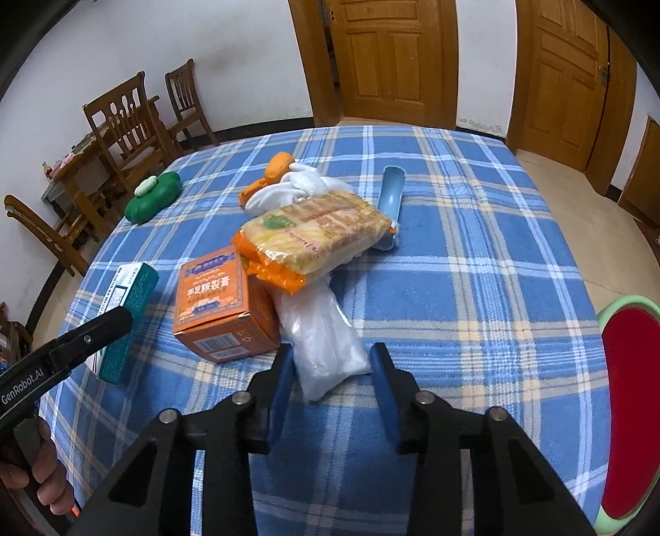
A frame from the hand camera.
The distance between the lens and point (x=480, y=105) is 1.04 m.
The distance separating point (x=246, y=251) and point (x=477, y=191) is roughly 0.21 m.
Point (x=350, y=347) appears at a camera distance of 0.12 m.
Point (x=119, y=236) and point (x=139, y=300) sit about 0.22 m from each other.
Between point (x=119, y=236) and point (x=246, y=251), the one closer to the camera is point (x=246, y=251).
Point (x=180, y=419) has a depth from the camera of 0.06 m.
